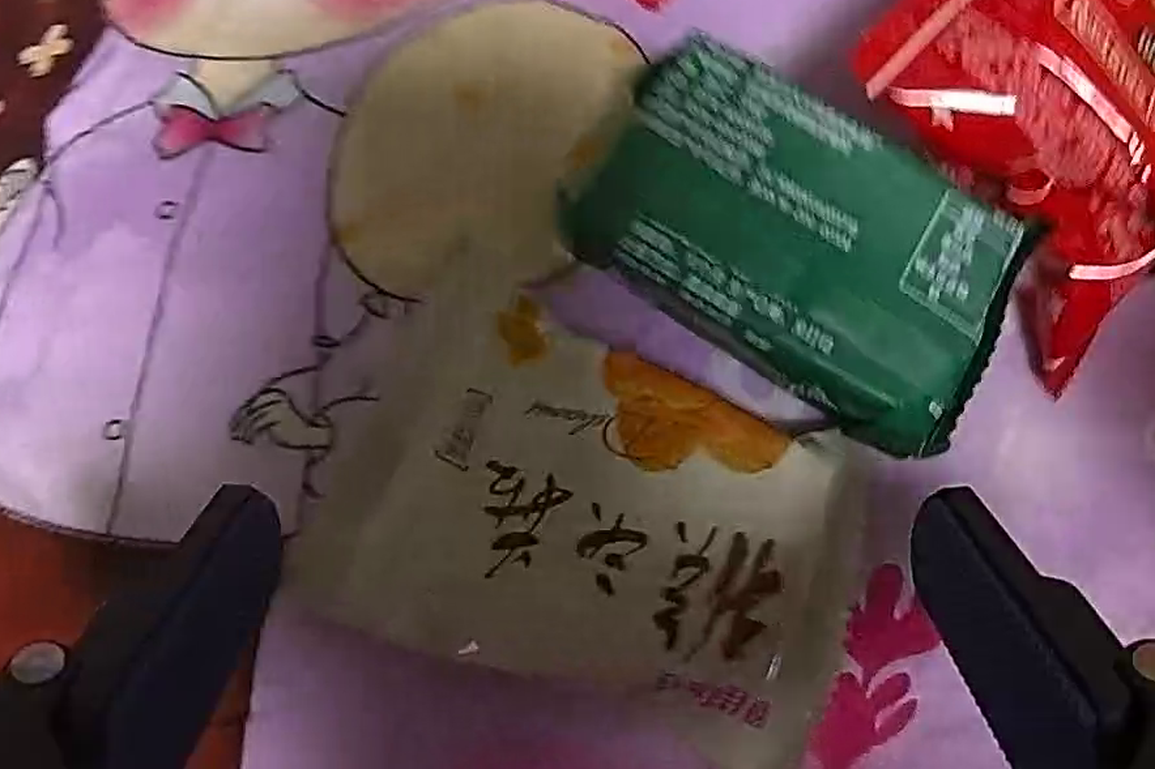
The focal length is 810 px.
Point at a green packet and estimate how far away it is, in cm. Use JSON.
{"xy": [750, 208], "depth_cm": 12.7}
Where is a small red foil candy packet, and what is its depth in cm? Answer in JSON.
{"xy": [1026, 60], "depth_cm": 12.1}
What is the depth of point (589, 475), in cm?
12.0
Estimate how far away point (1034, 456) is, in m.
0.140
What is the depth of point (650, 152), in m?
0.130
